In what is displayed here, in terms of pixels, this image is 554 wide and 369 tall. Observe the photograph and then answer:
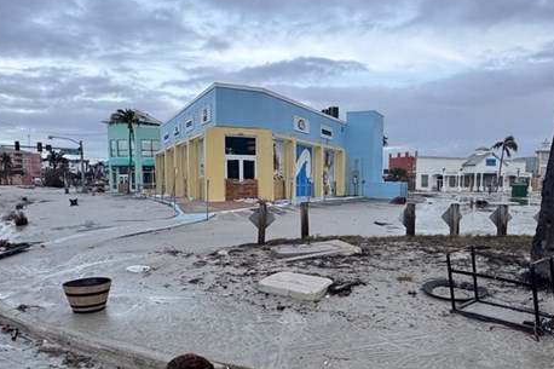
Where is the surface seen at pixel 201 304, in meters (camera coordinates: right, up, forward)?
(-1.03, -1.68, 6.41)

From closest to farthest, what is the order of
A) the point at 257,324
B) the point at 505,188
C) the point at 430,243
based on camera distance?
the point at 257,324 → the point at 430,243 → the point at 505,188

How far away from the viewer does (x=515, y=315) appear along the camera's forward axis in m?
5.42

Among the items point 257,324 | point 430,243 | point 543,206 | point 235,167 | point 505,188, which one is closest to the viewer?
point 257,324

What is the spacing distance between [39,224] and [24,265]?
934 centimetres

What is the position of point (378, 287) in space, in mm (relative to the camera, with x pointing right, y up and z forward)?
(1606, -1630, 7061)

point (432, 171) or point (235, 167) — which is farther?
point (432, 171)

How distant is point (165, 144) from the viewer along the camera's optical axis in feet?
136

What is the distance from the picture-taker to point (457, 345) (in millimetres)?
4503

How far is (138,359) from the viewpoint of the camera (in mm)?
4582

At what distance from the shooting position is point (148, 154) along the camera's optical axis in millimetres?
55545

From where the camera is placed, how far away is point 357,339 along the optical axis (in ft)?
15.6

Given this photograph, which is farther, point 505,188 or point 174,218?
point 505,188

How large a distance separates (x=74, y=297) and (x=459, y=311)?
4.86 meters

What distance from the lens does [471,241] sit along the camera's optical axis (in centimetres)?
1098

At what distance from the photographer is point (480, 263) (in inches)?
341

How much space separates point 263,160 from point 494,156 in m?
50.2

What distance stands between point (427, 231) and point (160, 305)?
1062 cm

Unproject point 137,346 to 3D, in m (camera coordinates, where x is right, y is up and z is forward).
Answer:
(-1.43, -1.69, 4.79)

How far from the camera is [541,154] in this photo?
2629 inches

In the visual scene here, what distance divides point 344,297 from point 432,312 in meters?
1.34

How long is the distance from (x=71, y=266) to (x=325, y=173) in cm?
2847

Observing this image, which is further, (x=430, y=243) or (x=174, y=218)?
(x=174, y=218)
